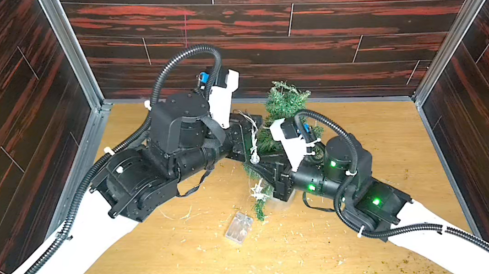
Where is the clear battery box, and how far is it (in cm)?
(239, 227), 91.2 cm
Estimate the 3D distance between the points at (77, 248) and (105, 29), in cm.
80.8
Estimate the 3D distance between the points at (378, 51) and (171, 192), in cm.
90.9
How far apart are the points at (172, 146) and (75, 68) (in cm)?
86.8
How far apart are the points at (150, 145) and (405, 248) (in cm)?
41.1
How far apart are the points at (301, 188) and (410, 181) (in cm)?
57.6
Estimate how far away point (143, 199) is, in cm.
40.6
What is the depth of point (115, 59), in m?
1.114
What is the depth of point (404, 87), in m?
1.219
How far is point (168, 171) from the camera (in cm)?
43.4
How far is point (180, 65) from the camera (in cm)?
109.5
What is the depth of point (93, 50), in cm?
107.6
